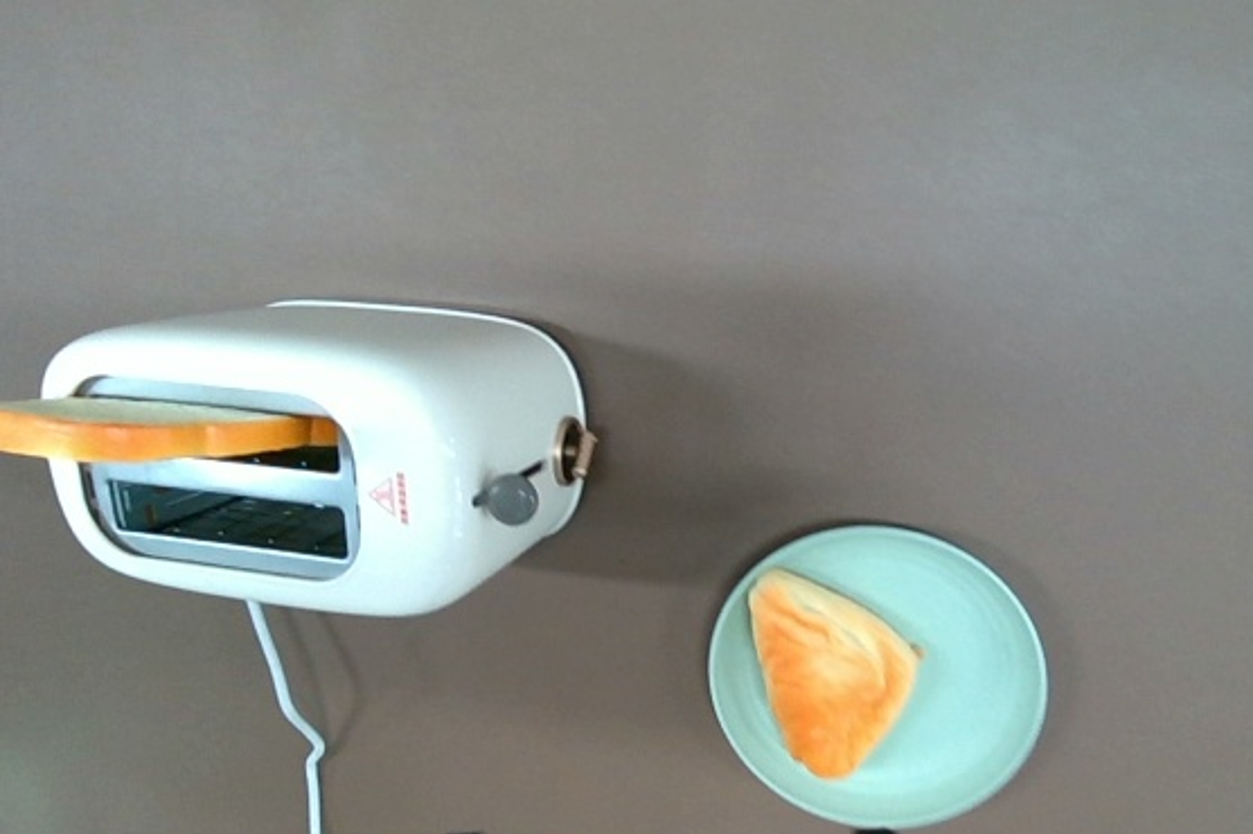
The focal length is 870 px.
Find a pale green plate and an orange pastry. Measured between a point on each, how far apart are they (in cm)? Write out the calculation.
Pale green plate: pixel (979, 697), depth ≈ 52.2 cm
Orange pastry: pixel (828, 670), depth ≈ 49.3 cm
Offset across the image ≈ 9.6 cm
Depth offset = 52.2 − 49.3 = 2.9 cm
Distance = √(offset across the image² + depth offset²) = √(9.6² + 2.9²) = 10.0 cm
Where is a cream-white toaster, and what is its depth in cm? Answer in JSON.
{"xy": [316, 463], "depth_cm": 40.2}
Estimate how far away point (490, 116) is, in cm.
48.2
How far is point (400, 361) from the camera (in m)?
0.382
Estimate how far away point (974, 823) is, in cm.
55.7
